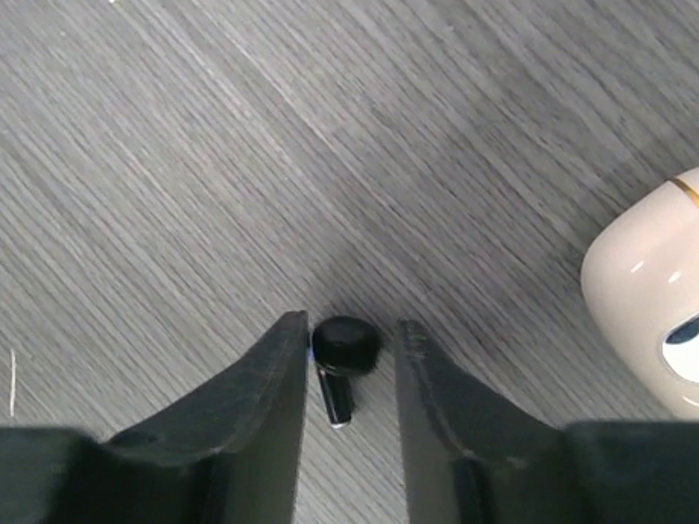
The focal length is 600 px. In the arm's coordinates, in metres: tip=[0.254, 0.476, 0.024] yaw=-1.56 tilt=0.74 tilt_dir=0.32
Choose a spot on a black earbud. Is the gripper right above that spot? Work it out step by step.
Black earbud: pixel (345, 344)
Where the gripper would land: (348, 330)
Offset right in the image ≈ 0.000 m
Offset up in the image ≈ -0.003 m
Image right, in the arm's axes = (cos(yaw), sin(yaw)) = (cos(-1.56), sin(-1.56)) = (0.011, -1.000)
Image up, in the arm's axes = (-sin(yaw), cos(yaw)) = (1.000, 0.011)
Move = offset right * image right + offset up * image up = 0.000 * (0.011, -1.000) + (-0.003) * (1.000, 0.011) = (-0.003, 0.000) m
New position = tip + move = (0.254, 0.476) + (-0.003, 0.000) = (0.251, 0.476) m
Length of the move = sqrt((-0.003)^2 + 0.000^2) = 0.003 m
Lined up (within 0.02 m)? 0.003 < 0.02, so yes
